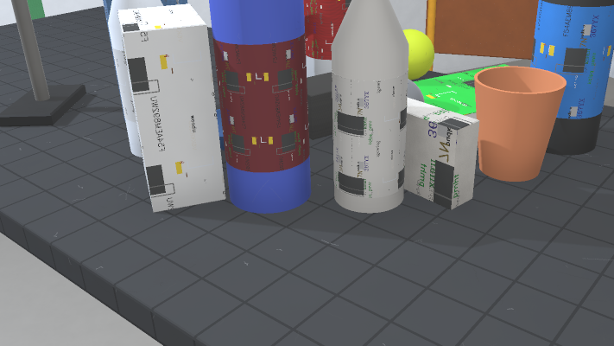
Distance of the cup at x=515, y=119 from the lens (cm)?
~54.4 cm.
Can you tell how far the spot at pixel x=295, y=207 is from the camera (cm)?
~55.1 cm.
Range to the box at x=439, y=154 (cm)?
~52.5 cm.
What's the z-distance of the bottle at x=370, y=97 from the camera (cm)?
~49.0 cm.
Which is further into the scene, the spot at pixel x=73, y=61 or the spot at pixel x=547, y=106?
The spot at pixel x=73, y=61.
